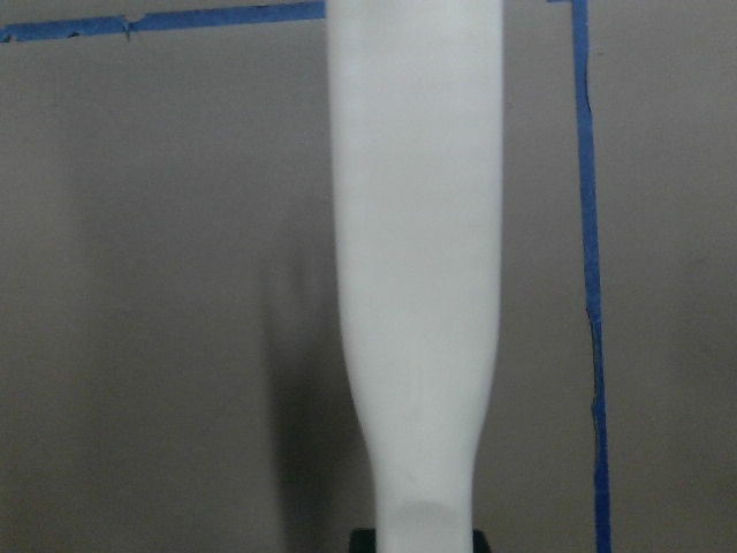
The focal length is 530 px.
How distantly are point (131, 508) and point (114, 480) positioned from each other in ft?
0.07

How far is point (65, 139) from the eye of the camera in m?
0.32

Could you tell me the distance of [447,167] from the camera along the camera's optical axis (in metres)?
0.11

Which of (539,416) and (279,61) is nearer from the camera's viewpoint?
(279,61)

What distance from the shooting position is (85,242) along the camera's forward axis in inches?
12.62

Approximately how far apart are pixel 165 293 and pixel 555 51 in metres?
0.28

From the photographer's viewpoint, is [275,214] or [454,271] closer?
[454,271]

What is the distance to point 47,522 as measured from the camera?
33.3cm

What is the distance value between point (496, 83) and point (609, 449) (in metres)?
0.31

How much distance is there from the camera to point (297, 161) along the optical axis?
32.4 cm

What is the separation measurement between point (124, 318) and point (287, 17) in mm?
206

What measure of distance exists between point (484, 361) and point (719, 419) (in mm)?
319

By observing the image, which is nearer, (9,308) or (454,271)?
(454,271)

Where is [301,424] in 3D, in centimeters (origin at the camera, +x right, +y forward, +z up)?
(-4.4, 33.7, -9.5)

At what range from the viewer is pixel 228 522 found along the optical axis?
1.113 feet

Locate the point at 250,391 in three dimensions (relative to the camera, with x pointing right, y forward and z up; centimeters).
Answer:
(-7.5, 33.4, -7.3)

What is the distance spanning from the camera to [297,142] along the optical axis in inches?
12.71

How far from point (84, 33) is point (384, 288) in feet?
0.97

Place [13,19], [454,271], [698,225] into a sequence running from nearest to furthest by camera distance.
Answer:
[454,271], [13,19], [698,225]

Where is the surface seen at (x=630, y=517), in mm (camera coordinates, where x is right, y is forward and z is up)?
(174, 354, -162)

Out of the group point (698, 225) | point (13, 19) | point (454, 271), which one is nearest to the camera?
point (454, 271)

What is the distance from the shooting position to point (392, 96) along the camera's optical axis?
0.365 ft

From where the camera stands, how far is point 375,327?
0.12 metres
